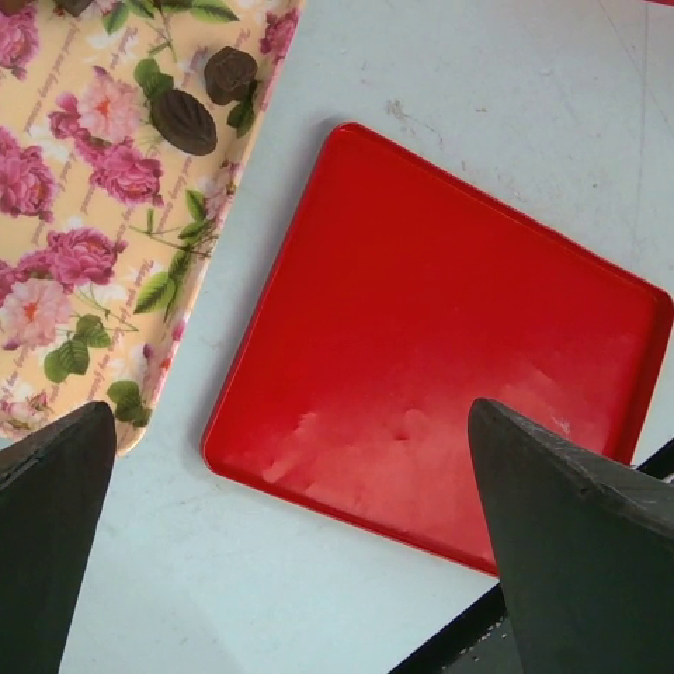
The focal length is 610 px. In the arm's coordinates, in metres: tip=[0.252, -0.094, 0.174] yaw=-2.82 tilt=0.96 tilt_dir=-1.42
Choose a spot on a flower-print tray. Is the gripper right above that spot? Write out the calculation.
Flower-print tray: at (11, 164)
Where the gripper would land: (216, 392)
Offset right in the image ≈ -0.098 m
Offset up in the image ≈ 0.110 m
Image right, in the arm's axes = (cos(yaw), sin(yaw)) = (cos(-2.82), sin(-2.82)) = (-0.949, -0.316)
Image up, in the arm's axes = (-sin(yaw), cos(yaw)) = (0.316, -0.949)
Move = offset right * image right + offset up * image up = -0.098 * (-0.949, -0.316) + 0.110 * (0.316, -0.949) = (0.128, -0.073) m
Target = tip + move = (0.252, -0.094) + (0.128, -0.073) = (0.380, -0.167) m
Length of the move = sqrt(0.128^2 + (-0.073)^2) = 0.147 m
Lined up (within 0.02 m)? 0.147 >= 0.02, so no
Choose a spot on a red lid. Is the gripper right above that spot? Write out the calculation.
Red lid: at (437, 305)
Where the gripper would land: (216, 392)
Offset right in the image ≈ 0.126 m
Offset up in the image ≈ 0.047 m
Image right, in the arm's axes = (cos(yaw), sin(yaw)) = (cos(-2.82), sin(-2.82)) = (-0.949, -0.316)
Image up, in the arm's axes = (-sin(yaw), cos(yaw)) = (0.316, -0.949)
Move = offset right * image right + offset up * image up = 0.126 * (-0.949, -0.316) + 0.047 * (0.316, -0.949) = (-0.105, -0.084) m
Target = tip + move = (0.252, -0.094) + (-0.105, -0.084) = (0.147, -0.178) m
Length of the move = sqrt((-0.105)^2 + (-0.084)^2) = 0.134 m
Lined up (within 0.02 m)? 0.134 >= 0.02, so no
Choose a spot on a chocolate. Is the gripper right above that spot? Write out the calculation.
Chocolate: at (181, 118)
Where the gripper would land: (216, 392)
Offset right in the image ≈ -0.019 m
Offset up in the image ≈ 0.134 m
Image right, in the arm's axes = (cos(yaw), sin(yaw)) = (cos(-2.82), sin(-2.82)) = (-0.949, -0.316)
Image up, in the arm's axes = (-sin(yaw), cos(yaw)) = (0.316, -0.949)
Move = offset right * image right + offset up * image up = -0.019 * (-0.949, -0.316) + 0.134 * (0.316, -0.949) = (0.060, -0.121) m
Target = tip + move = (0.252, -0.094) + (0.060, -0.121) = (0.312, -0.215) m
Length of the move = sqrt(0.060^2 + (-0.121)^2) = 0.135 m
Lined up (within 0.02 m)? 0.135 >= 0.02, so no
